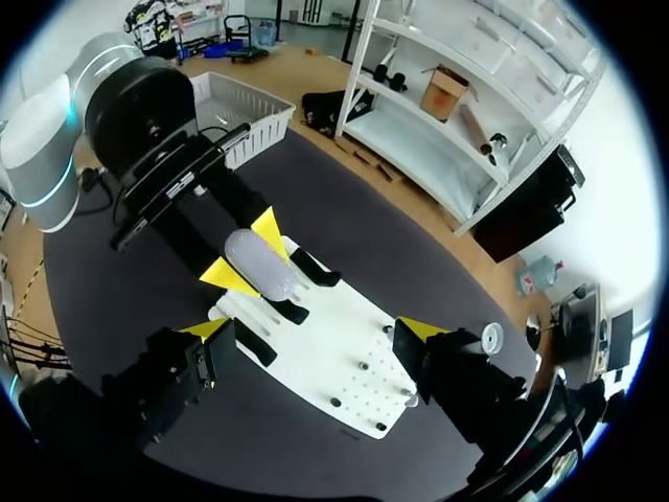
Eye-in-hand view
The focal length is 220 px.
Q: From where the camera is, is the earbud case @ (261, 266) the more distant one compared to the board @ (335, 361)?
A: No
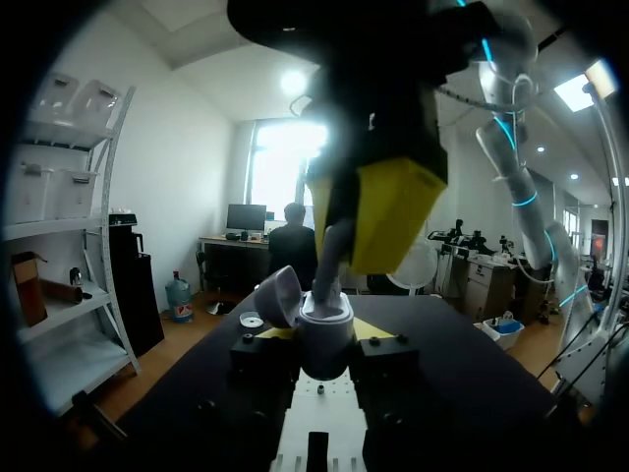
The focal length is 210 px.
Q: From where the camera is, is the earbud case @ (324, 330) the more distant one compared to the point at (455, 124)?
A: No
